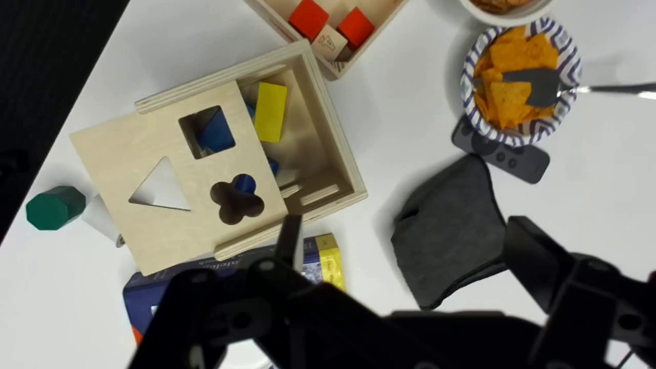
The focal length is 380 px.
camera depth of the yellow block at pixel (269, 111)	39 centimeters
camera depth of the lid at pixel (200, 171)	31 centimeters
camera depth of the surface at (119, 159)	30 centimeters
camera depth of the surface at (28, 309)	43 centimeters
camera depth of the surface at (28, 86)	110 centimeters
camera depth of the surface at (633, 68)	50 centimeters
